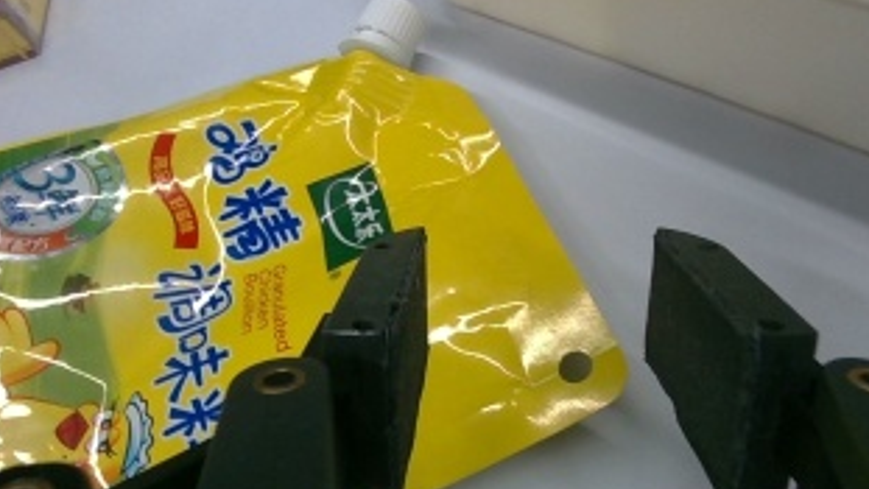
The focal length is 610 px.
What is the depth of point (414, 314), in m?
0.085
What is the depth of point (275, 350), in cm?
13.8
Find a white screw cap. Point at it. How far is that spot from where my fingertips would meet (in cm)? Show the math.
Where the fingertips would meet: at (534, 273), depth ≈ 11.2 cm
White screw cap: at (381, 26), depth ≈ 18.1 cm
Ahead = object depth − fingertip depth = 18.1 − 11.2 = 6.9 cm
Right of the fingertips ≈ -4.0 cm
Down from the fingertips ≈ -7.0 cm
Straight-line distance = √(ahead² + right² + down²) = √(6.9² + (-4.0)² + (-7.0)²) = 10.6 cm
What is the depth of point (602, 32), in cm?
16.8
